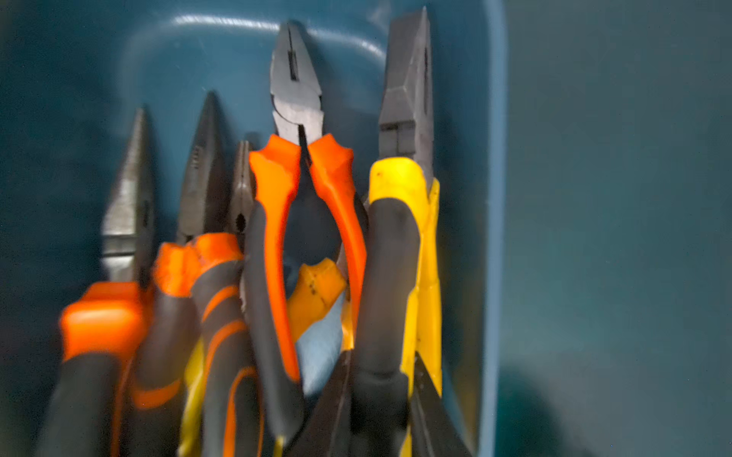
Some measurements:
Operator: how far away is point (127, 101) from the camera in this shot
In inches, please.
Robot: 4.3
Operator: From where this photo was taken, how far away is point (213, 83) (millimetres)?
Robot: 121
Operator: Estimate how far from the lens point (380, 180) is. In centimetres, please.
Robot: 7.7
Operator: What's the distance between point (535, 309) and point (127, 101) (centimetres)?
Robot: 24.6
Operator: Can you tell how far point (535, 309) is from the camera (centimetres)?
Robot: 17.3
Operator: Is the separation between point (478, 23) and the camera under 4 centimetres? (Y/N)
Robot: N.
